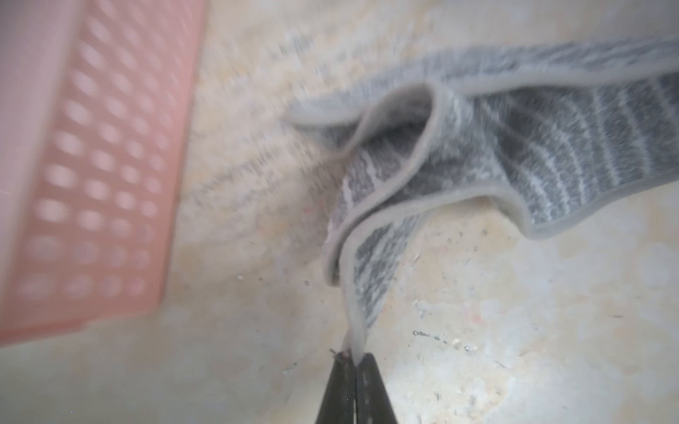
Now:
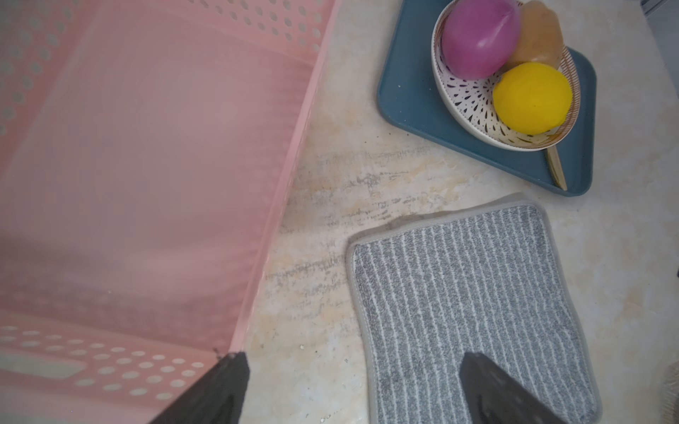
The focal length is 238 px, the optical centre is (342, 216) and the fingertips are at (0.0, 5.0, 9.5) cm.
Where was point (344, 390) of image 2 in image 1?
[310, 324]
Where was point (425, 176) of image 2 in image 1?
[379, 12]
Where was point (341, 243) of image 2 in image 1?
[272, 132]
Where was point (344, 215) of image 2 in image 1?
[271, 97]
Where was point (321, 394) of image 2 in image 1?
[278, 336]
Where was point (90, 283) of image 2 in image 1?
out of view
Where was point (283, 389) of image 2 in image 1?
[222, 338]
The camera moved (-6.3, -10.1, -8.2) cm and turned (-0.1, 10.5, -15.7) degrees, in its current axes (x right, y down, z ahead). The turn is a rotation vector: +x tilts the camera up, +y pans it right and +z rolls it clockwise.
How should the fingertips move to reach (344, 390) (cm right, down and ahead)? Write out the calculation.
Match in image 1: (310, 324)
Lens distortion: small
Without the rotation = (310, 324) rotated by (0.1, -10.5, 15.7) degrees = (234, 310)
Parallax in x = 234 − 344 = -110 px
Pixels from centre = 234 − 342 = -108 px
Depth = (focal length × move right − pixels from centre × move ahead) ÷ parallax = (238 × (-6.3) − (-108) × (-8.2)) ÷ (-110) = (-1499.4 − 885.6) ÷ (-110) = -2385 ÷ (-110) = 21.7 cm
Right of the camera ≈ 0.1 cm
Down from the camera ≈ 14.9 cm
Offset = (right, down, depth) − fingertips = (0.1, 14.9, 21.7) − (0.0, 5.0, 9.5) = (0.1, 9.9, 12.2) cm
Between the fingers? no
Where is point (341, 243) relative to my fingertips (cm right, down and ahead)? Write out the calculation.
Match in image 1: (272, 132)
Lens distortion: small
Without the rotation = (272, 132) rotated by (0.1, -10.5, 15.7) degrees = (250, 103)
Parallax in y = 103 − 243 = -140 px
Pixels from centre = 103 − 216 = -113 px
Depth = (focal length × move down − pixels from centre × move ahead) ÷ parallax = (238 × (-10.1) − (-113) × (-8.2)) ÷ (-140) = (-2403.8 − 926.6) ÷ (-140) = -3330.4 ÷ (-140) = 23.8 cm
Right of the camera ≈ -0.2 cm
Down from the camera ≈ 2.5 cm
Offset = (right, down, depth) − fingertips = (-0.2, 2.5, 23.8) − (0.0, 5.0, 9.5) = (-0.2, -2.5, 14.3) cm
Between the fingers? no
